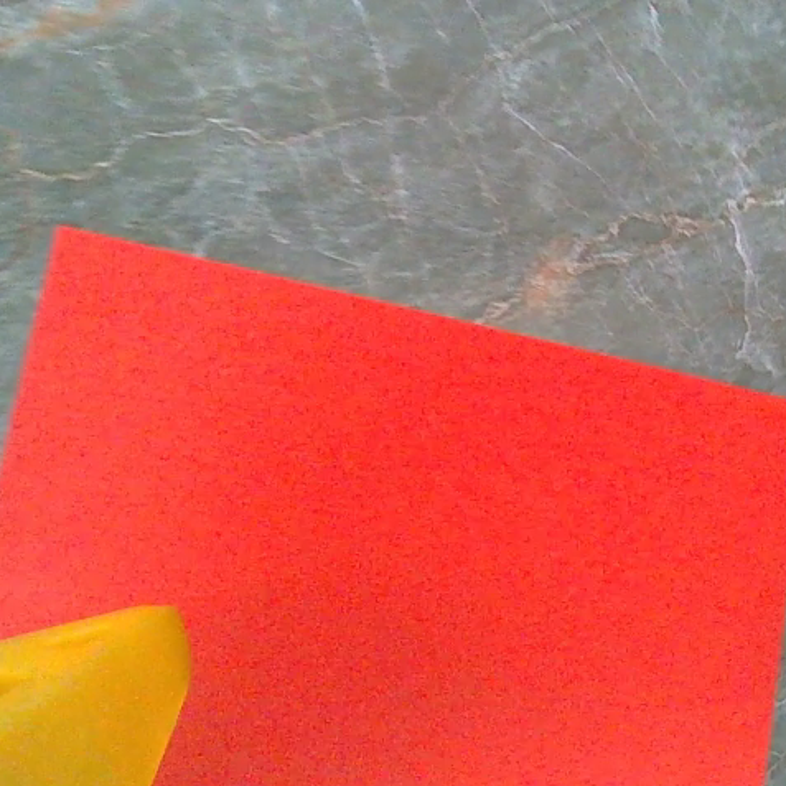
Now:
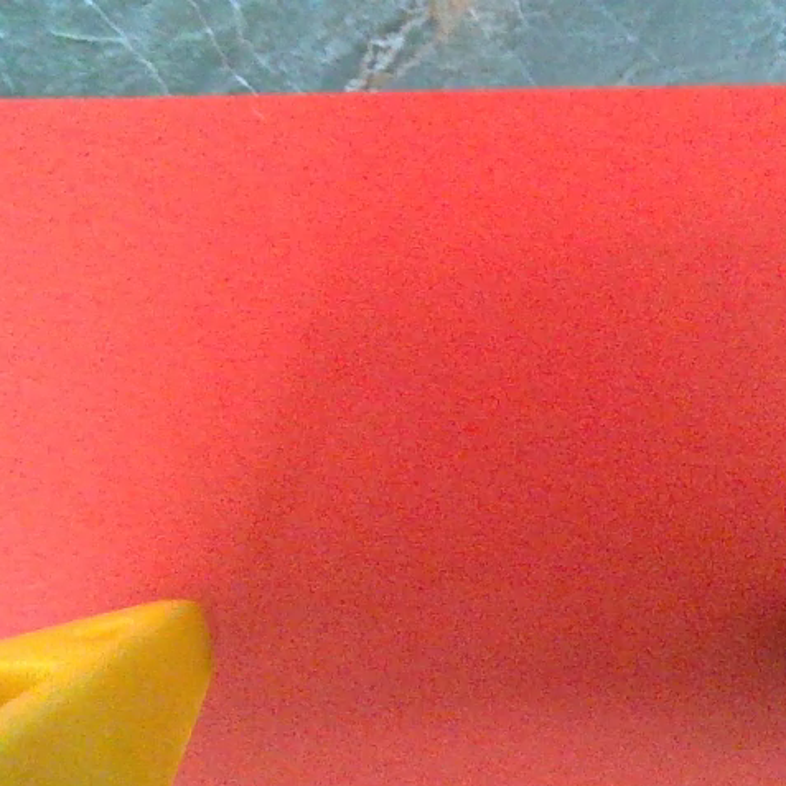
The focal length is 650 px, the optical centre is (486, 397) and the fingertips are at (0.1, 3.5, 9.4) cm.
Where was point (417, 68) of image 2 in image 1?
[511, 321]
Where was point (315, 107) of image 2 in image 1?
[455, 327]
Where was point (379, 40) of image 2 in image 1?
[496, 303]
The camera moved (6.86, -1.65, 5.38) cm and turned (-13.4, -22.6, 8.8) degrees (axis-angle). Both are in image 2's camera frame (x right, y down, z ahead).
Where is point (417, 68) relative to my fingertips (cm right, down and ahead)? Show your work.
In image 1: (511, 321)
Lens distortion: small
With the camera's turn undone = (511, 321) rotated by (13.4, 22.6, -8.8) degrees = (769, 116)
Disparity in x = 769 - 417 = 352 px
Pixels from centre = 769 - 486 = 283 px
Depth = (focal length * move right - pixels from centre * move ahead) / disparity = (650 * 6.86 - 283 * 5.38) / 352 = (4459 - 1522.54) / 352 = 2936.46 / 352 = 8.3 cm
Right of the camera = (x - centre x) * depth / focal length = (417 - 486) * 8.3 / 650 = -0.9 cm
Down from the camera = (y - centre y) * depth / focal length = (68 - 397) * 8.3 / 650 = -4.2 cm
Offset = (right, down, depth) - fingertips = (-0.9, -4.2, 8.3) - (0.1, 3.5, 9.4) = (-1.0, -7.7, -1.1) cm
Between the fingers? no
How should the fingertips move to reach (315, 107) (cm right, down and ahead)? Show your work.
In image 1: (455, 327)
Lens distortion: small
With the camera's turn undone = (455, 327) rotated by (13.4, 22.6, -8.8) degrees = (702, 140)
Disparity in x = 702 - 315 = 387 px
Pixels from centre = 702 - 486 = 216 px
Depth = (focal length * move right - pixels from centre * move ahead) / disparity = (650 * 6.86 - 216 * 5.38) / 387 = (4459 - 1162.08) / 387 = 3296.92 / 387 = 8.5 cm
Right of the camera = (x - centre x) * depth / focal length = (315 - 486) * 8.5 / 650 = -2.2 cm
Down from the camera = (y - centre y) * depth / focal length = (107 - 397) * 8.5 / 650 = -3.8 cm
Offset = (right, down, depth) - fingertips = (-2.2, -3.8, 8.5) - (0.1, 3.5, 9.4) = (-2.3, -7.3, -0.9) cm
Between the fingers? no
